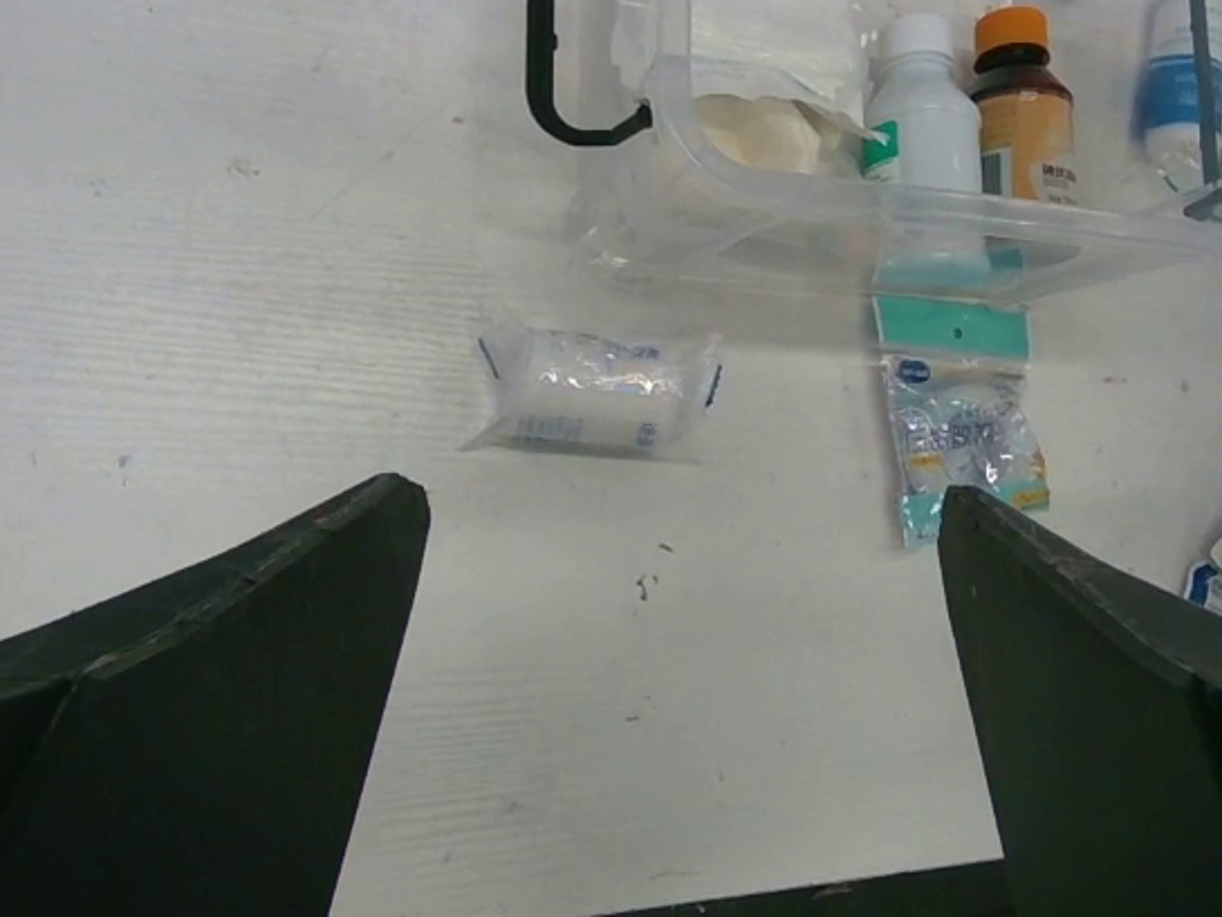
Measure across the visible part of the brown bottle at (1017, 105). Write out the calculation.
Physical span ≈ 3.6 cm
Endpoints: (981, 107), (1073, 104)
Span in pixels = sqrt((1073 - 981)^2 + (107 - 104)^2) = 92 px
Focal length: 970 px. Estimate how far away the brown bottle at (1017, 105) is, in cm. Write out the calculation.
Distance from the camera = focal length * physical span / span in pixels = 970 * 3.6 / 92 = 38.0 cm
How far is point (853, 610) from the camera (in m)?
0.369
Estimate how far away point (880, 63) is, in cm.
37.9
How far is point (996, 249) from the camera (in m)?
0.322
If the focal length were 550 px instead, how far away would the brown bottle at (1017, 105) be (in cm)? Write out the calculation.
Distance from the camera = focal length * physical span / span in pixels = 550 * 3.6 / 92 = 21.5 cm
